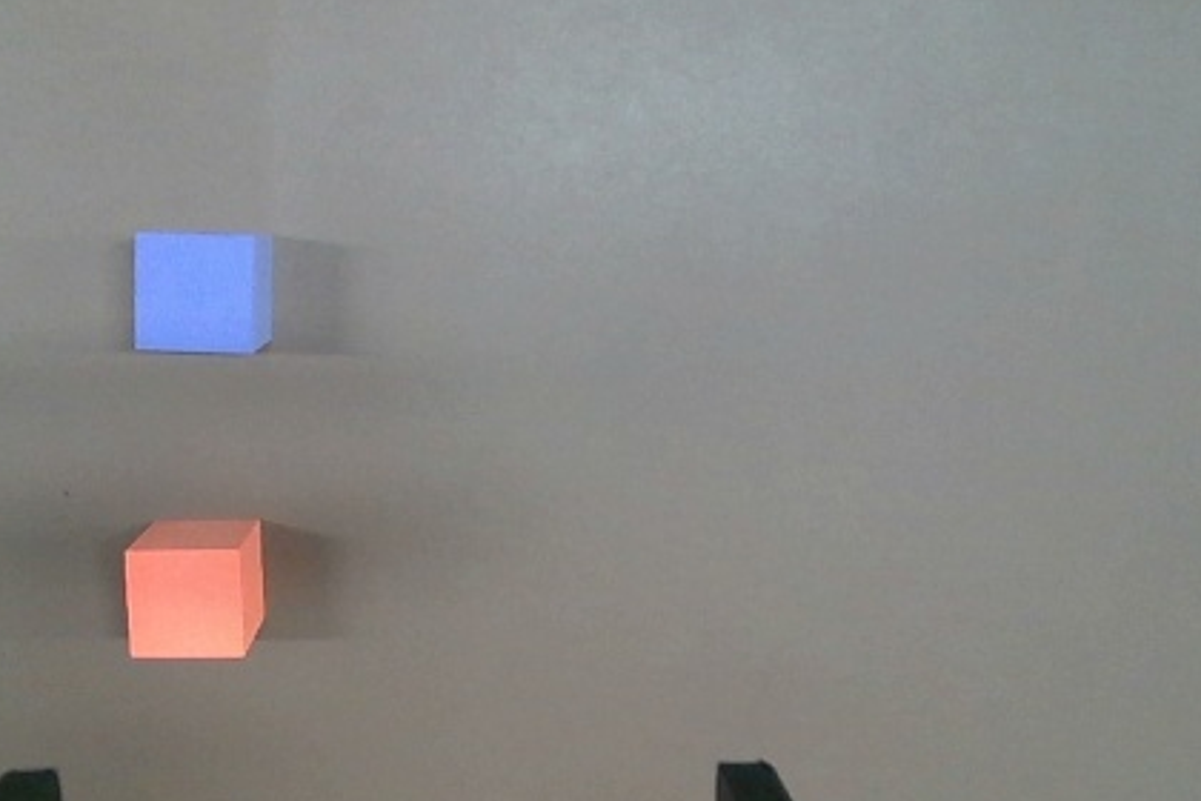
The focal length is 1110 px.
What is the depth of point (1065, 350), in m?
0.621
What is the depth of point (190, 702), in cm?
65.9
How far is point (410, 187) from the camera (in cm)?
61.1
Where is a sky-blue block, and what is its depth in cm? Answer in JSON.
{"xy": [201, 284], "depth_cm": 55.8}
